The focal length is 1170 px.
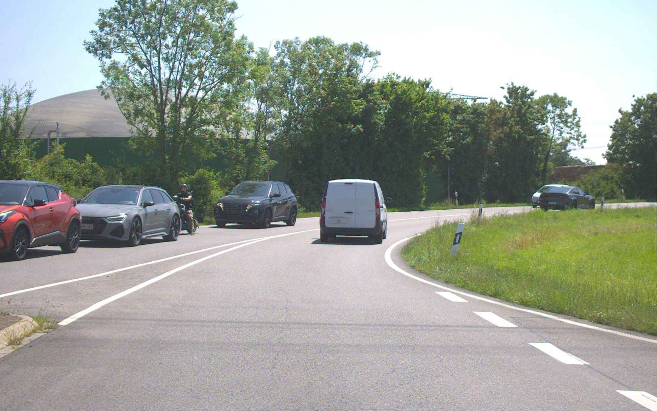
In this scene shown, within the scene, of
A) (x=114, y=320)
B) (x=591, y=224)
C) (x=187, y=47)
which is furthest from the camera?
(x=591, y=224)

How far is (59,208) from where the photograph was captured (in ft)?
78.3

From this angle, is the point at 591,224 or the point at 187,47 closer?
the point at 187,47

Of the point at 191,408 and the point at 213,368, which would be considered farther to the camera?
the point at 213,368

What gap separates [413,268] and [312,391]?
1407 centimetres

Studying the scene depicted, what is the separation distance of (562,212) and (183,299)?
142 feet

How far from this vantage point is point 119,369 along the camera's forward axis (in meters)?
9.77

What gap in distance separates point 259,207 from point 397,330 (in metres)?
27.0

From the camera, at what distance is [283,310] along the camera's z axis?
1474cm

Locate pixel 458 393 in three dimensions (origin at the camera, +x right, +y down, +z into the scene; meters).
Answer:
(1.02, 1.48, 9.07)

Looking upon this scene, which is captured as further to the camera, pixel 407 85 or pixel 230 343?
pixel 407 85

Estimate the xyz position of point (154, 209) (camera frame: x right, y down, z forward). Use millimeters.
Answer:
(-4261, 195, 29052)

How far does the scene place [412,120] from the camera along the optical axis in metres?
64.2

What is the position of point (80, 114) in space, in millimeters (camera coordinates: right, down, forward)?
(-15393, -5371, 73495)

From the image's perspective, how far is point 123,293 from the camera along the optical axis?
16436 millimetres

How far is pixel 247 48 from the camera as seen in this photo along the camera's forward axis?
45.2 metres

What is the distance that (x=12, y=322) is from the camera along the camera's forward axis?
12.0 meters

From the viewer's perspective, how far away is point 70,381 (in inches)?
360

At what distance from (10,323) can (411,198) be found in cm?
5482

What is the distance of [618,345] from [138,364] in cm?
515

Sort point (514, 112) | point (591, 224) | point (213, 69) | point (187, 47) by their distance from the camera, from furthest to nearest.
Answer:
point (514, 112) > point (591, 224) > point (213, 69) > point (187, 47)

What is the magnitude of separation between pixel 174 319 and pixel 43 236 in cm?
1067

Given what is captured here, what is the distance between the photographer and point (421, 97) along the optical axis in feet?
212
